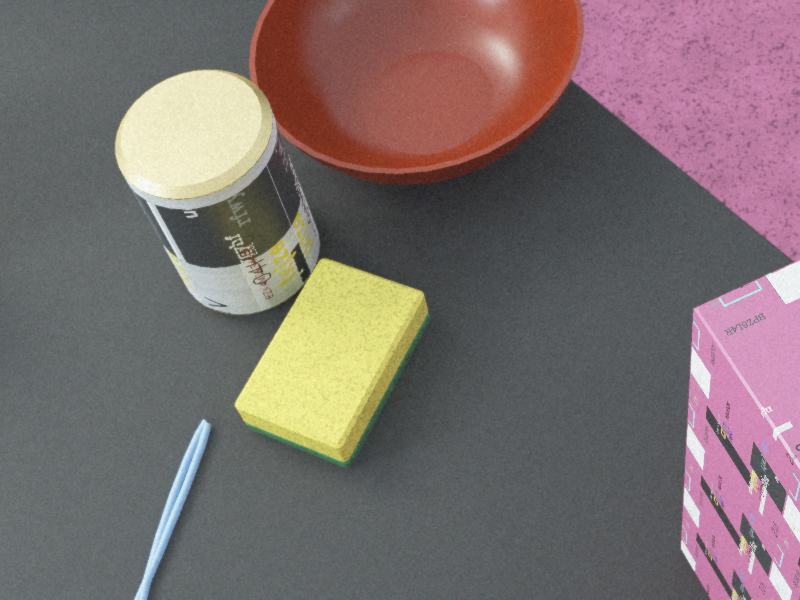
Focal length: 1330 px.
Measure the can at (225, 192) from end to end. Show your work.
Physical size ≈ 12.5 cm
Edge pixels: (164, 81), (285, 300)
Size in pixels = √((285 − 164)² + (300 − 81)²) = 250 px
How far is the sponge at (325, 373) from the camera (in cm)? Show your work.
Physical size ≈ 9.2 cm
Edge pixels: (288, 444), (378, 276)
Size in pixels = √((378 − 288)² + (444 − 276)²) = 191 px
Depth = focal length × physical size ÷ size in pixels = 1330 × 9.2 ÷ 191 = 64.1 cm
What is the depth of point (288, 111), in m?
0.700
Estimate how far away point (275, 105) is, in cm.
69.0
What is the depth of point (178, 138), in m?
0.600
